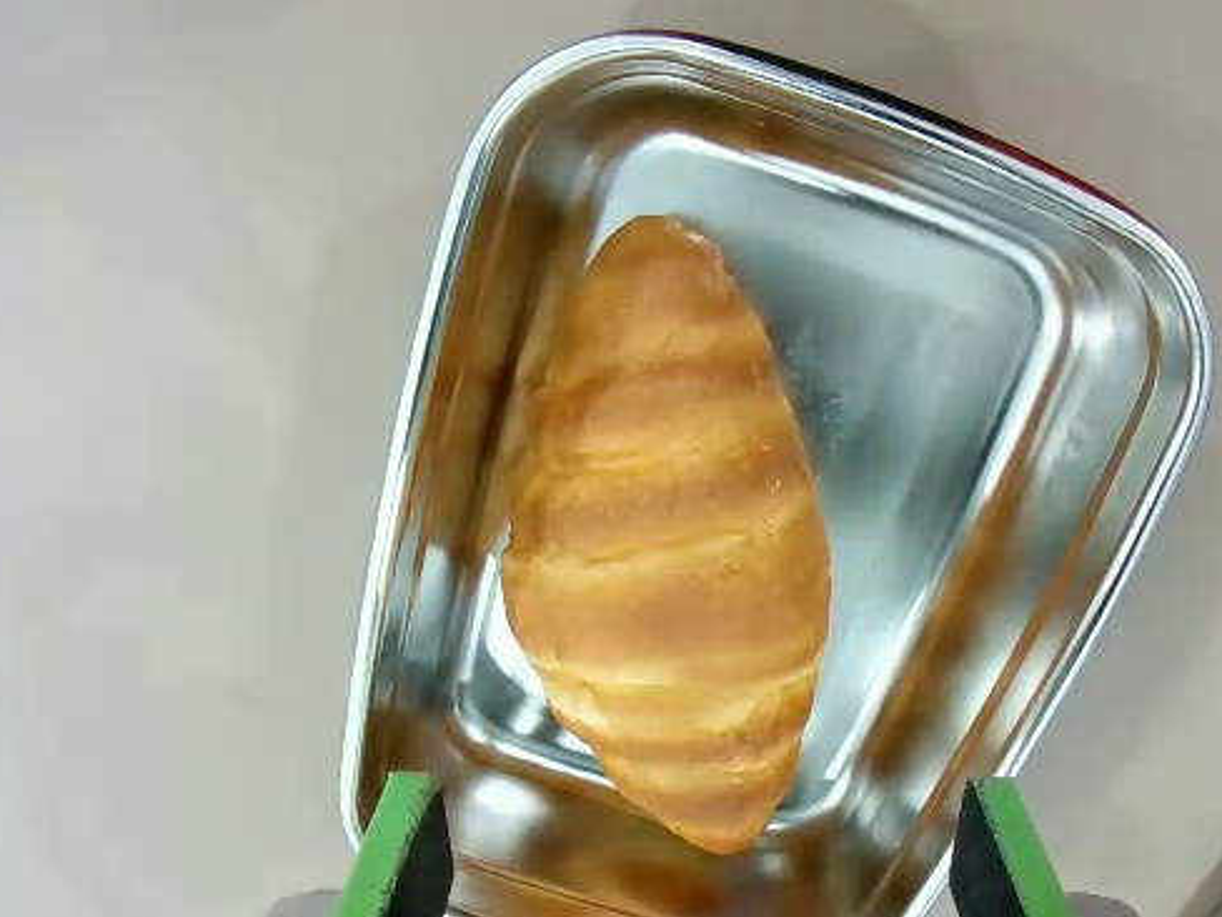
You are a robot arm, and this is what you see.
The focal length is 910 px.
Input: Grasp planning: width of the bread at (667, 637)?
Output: The bread at (667, 637): about 6.2 cm.
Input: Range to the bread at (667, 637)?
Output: The depth is 16.8 cm.
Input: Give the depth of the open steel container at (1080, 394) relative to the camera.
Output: It's 17.3 cm away.
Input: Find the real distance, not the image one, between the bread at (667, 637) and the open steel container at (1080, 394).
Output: Close to 9.6 cm.
